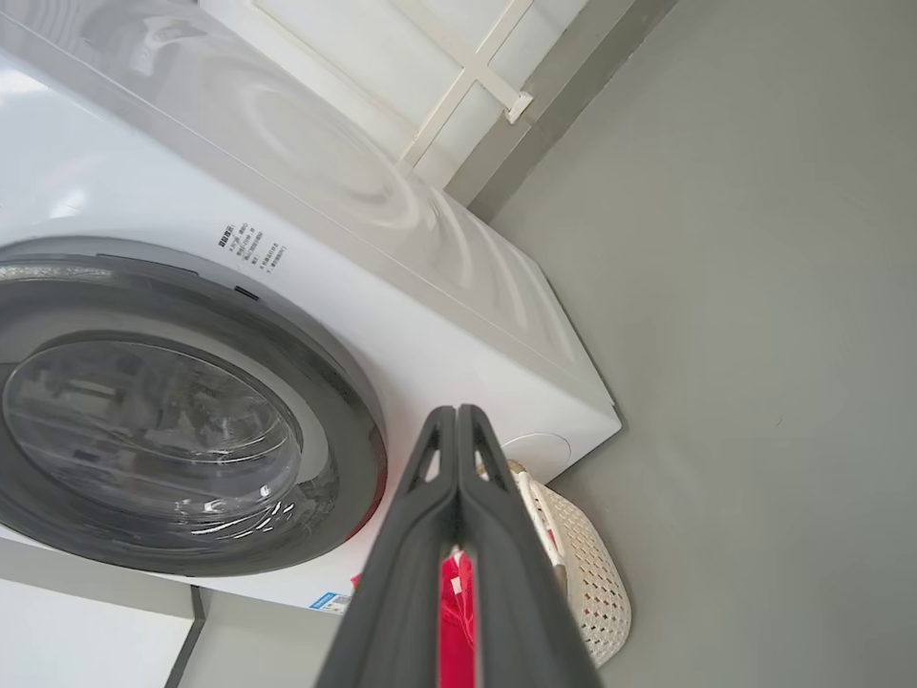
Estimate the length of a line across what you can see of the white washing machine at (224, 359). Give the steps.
Physical span ≈ 71.9 cm
Endpoints: (197, 583), (261, 56)
Apparent span = √((261 - 197)² + (583 - 56)²) = 531 px
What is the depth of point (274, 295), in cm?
41.4
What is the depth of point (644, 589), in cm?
50.2
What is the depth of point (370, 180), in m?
0.59
